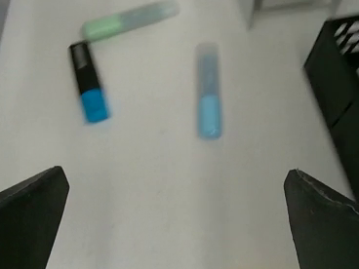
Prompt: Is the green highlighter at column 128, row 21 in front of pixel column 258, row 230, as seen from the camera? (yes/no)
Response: no

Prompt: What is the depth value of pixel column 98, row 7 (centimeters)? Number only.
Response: 47.8

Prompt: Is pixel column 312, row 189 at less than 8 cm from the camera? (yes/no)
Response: no

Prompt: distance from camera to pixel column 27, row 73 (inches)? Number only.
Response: 17.6

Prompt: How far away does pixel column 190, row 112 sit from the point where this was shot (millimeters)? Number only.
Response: 415

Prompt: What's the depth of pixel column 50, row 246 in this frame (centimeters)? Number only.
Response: 13.8

